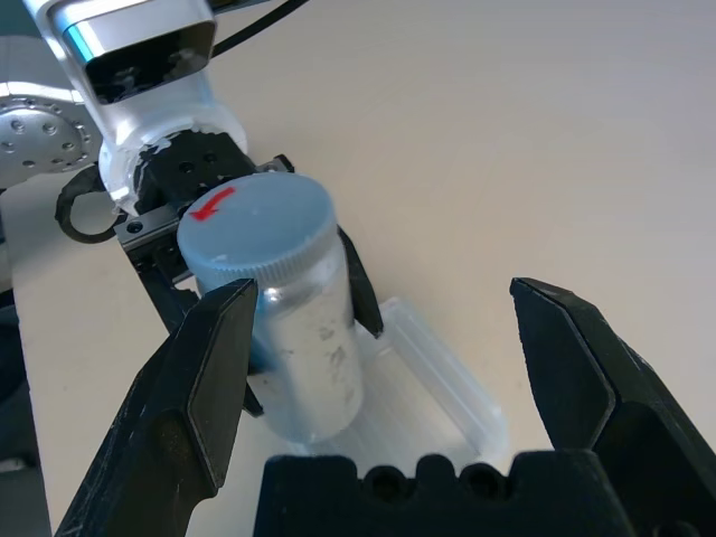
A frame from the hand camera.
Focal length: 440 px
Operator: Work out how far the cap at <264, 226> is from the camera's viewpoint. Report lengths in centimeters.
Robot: 14.2
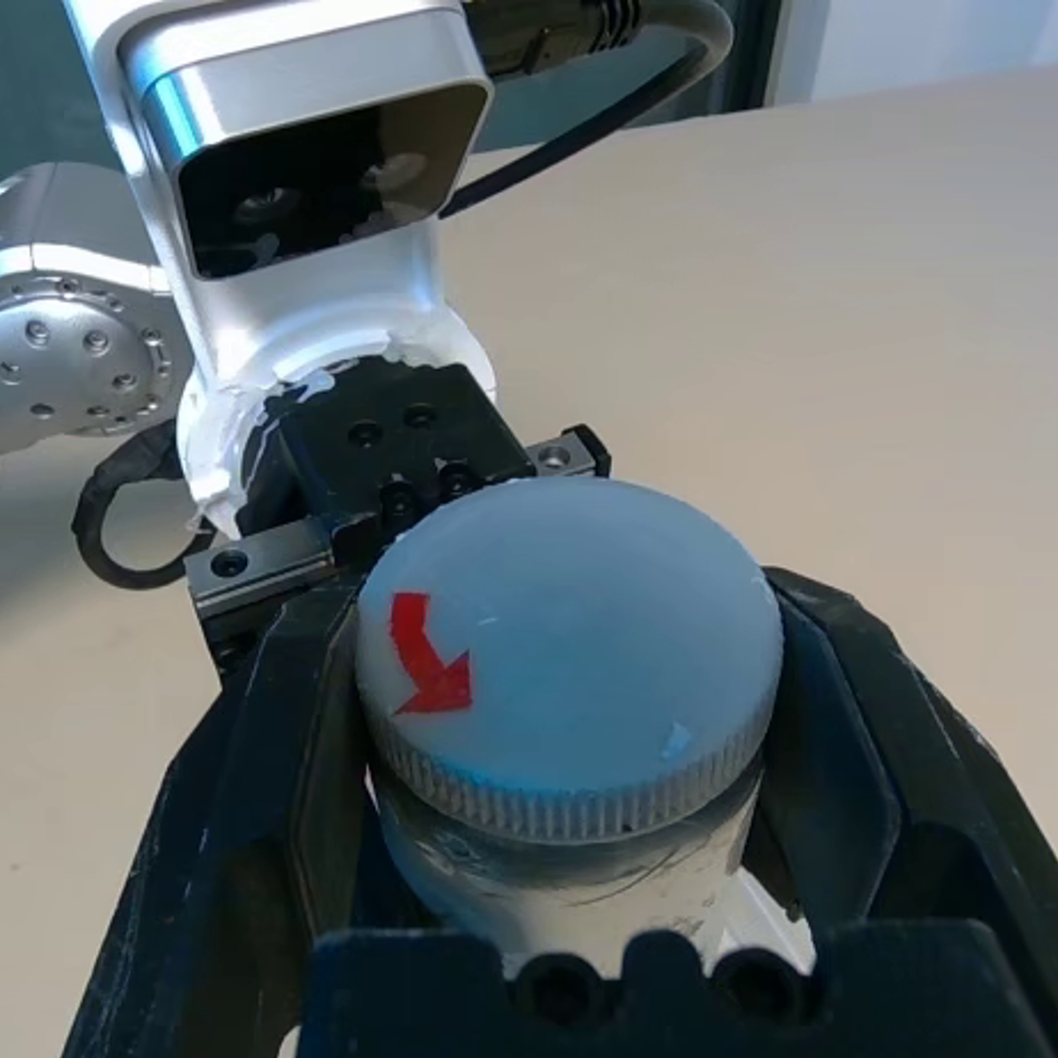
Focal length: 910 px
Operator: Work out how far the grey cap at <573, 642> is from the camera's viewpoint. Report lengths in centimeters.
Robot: 10.4
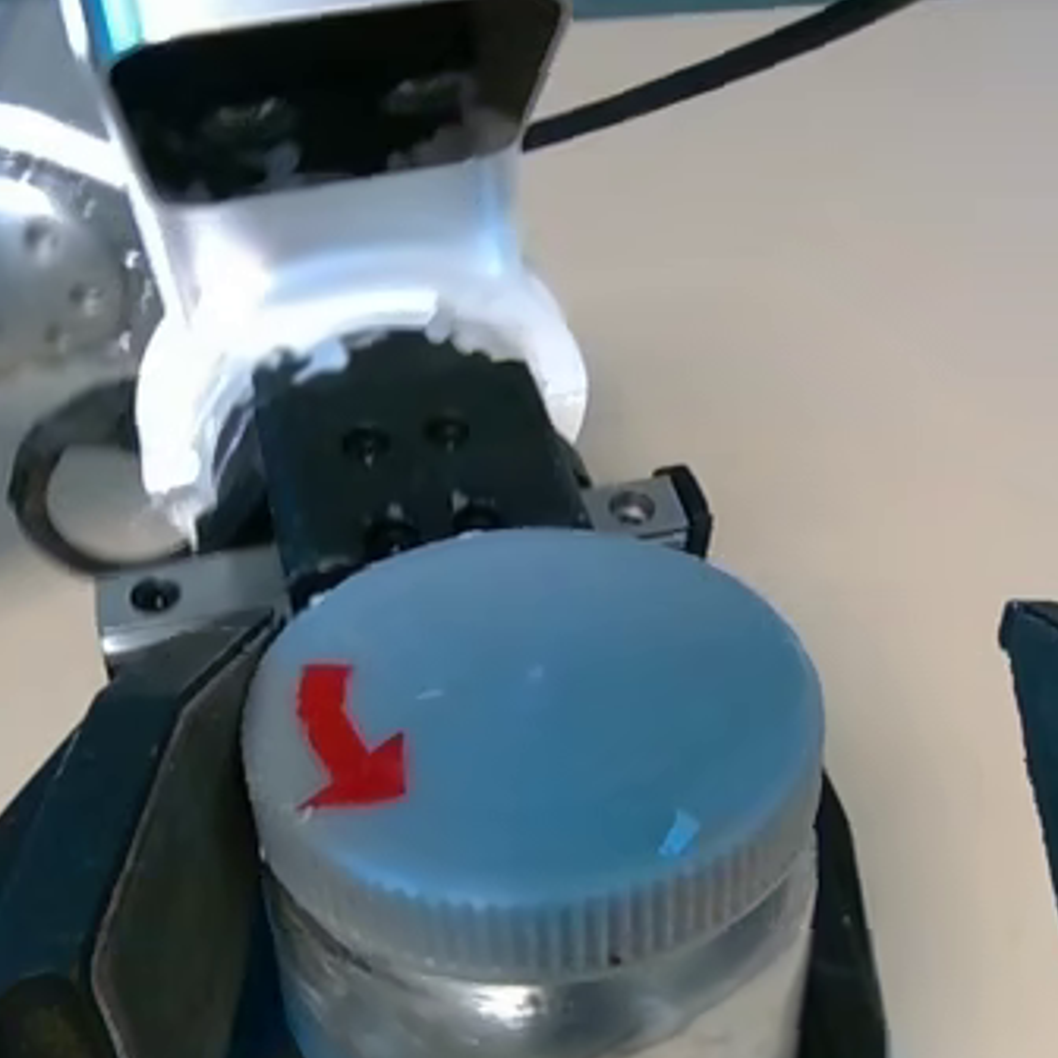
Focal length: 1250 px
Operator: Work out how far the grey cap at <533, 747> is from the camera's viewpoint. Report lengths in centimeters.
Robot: 10.3
